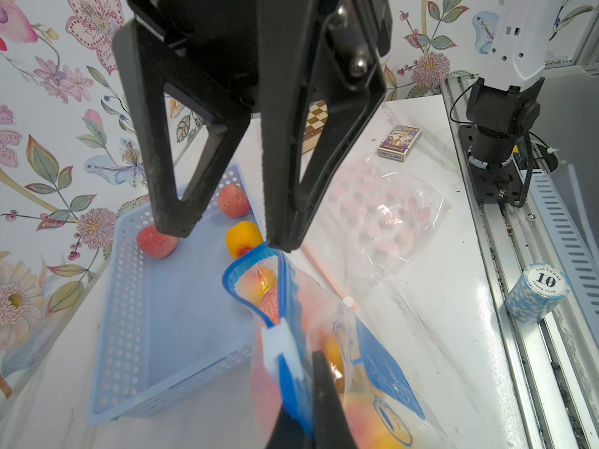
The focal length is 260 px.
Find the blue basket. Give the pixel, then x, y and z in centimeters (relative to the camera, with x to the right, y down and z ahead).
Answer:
[167, 316], at (-21.8, 14.2, 44.6)

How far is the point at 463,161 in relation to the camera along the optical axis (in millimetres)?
481

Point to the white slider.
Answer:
(278, 343)

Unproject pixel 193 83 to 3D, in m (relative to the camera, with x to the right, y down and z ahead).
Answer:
(-0.046, -0.057, 0.114)

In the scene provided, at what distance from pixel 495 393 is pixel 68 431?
0.554m

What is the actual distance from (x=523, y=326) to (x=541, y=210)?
0.607 feet

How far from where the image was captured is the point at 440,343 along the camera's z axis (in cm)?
32.0

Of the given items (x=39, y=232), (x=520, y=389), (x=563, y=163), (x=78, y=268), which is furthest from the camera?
(x=78, y=268)

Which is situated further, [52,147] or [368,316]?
[52,147]

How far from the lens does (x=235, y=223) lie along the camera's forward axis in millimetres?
533

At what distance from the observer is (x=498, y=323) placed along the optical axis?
319 mm

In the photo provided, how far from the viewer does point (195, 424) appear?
342 mm

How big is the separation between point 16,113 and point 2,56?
0.282 feet

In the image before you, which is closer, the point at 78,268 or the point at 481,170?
the point at 481,170

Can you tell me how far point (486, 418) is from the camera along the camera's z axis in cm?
26.9

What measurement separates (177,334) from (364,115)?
17.14 inches

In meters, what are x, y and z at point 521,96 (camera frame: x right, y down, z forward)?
(0.299, -0.161, 0.334)

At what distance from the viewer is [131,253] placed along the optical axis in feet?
1.624

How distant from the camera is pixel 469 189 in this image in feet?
1.451
